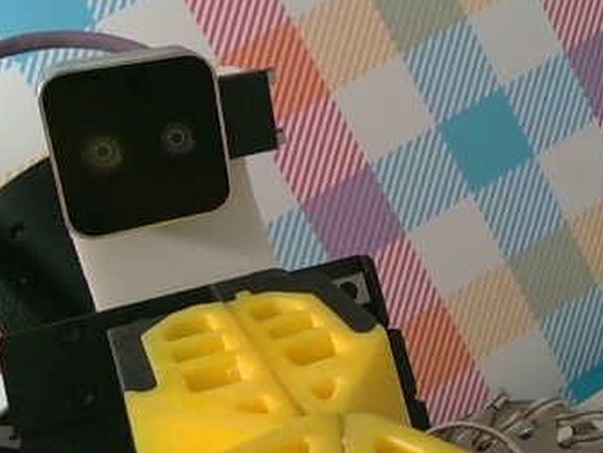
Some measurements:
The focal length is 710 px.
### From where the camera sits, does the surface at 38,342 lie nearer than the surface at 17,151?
Yes

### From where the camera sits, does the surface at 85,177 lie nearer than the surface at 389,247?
Yes

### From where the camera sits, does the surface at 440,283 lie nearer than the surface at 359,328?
No

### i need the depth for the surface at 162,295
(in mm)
180 millimetres

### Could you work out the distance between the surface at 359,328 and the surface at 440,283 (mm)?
666 millimetres

